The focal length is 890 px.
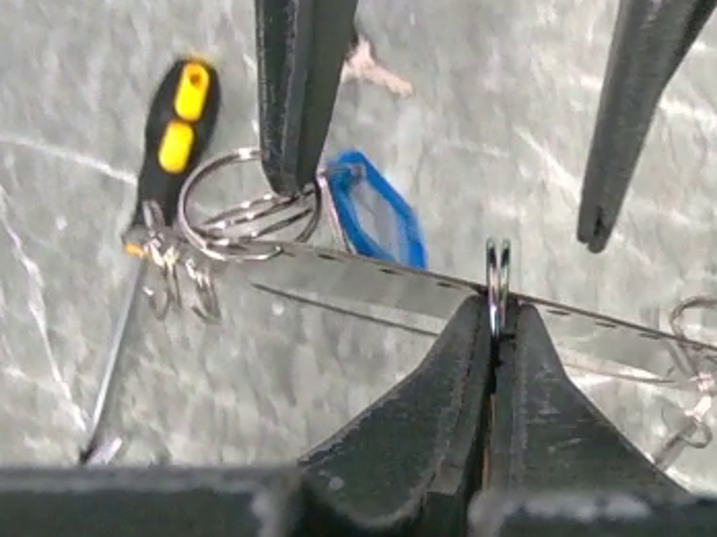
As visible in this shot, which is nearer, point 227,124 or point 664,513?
point 664,513

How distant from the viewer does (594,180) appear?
0.448 ft

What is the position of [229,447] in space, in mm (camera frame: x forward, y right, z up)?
(409, -53, -77)

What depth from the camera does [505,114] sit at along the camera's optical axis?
1.376ft

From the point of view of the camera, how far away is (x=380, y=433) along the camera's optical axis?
9.3cm

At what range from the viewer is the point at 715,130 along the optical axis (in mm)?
381

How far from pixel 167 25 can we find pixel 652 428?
13.21 inches

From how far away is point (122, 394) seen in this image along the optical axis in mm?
436

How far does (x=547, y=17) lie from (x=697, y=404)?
20.6 cm

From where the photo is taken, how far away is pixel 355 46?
0.461m

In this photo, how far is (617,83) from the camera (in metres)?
0.128

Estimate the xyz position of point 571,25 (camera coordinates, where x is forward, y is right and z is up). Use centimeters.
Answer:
(42.4, 10.5, 12.0)

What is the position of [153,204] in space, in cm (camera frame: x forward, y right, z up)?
(44.3, -9.3, 3.1)

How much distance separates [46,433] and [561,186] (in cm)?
25.9

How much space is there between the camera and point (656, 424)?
13.72 inches

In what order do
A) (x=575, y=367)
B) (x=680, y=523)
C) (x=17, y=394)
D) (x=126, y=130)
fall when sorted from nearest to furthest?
(x=680, y=523) < (x=575, y=367) < (x=17, y=394) < (x=126, y=130)

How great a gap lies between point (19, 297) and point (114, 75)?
0.126 m

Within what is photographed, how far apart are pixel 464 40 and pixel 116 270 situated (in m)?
0.203

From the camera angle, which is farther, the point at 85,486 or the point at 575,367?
the point at 575,367

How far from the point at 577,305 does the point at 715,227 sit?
7.0 cm

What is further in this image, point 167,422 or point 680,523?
point 167,422

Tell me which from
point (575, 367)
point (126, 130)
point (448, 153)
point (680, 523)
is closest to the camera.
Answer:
point (680, 523)

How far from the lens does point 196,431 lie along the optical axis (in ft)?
1.369
